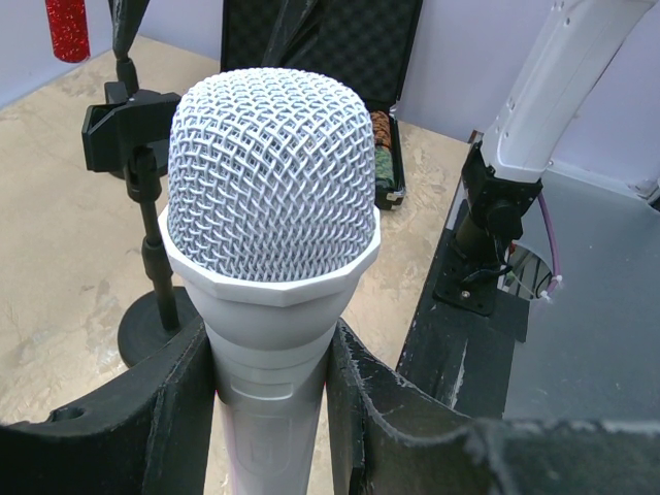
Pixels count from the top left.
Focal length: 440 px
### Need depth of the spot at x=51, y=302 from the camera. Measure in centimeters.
45.8

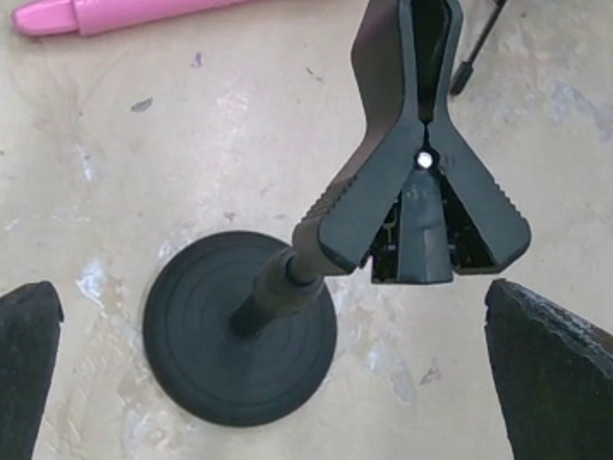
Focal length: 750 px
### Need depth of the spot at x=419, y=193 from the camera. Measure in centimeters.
17.3

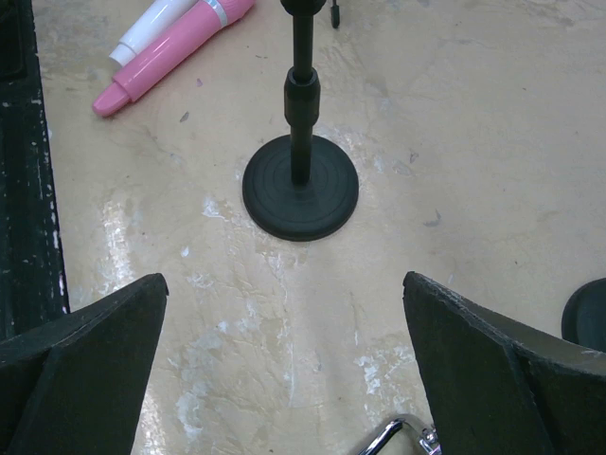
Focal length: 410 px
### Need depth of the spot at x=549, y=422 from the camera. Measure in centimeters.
6.7

